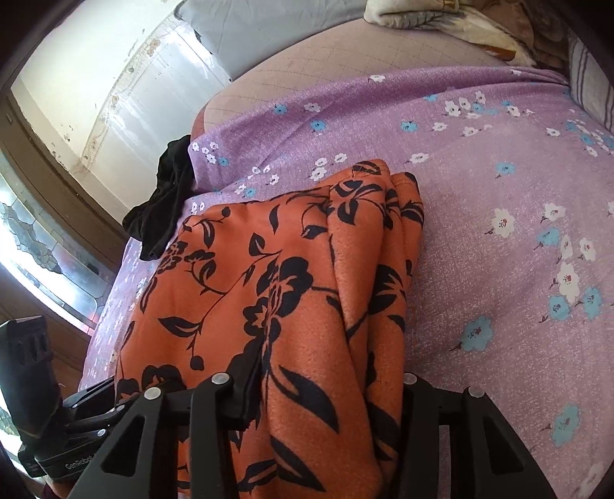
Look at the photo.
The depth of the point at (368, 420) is 6.2 cm.
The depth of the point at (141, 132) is 85.3 cm.
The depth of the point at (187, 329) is 14.7 cm.
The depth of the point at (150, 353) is 13.1 cm.
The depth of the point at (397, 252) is 10.6 cm.
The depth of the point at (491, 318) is 10.7 cm.
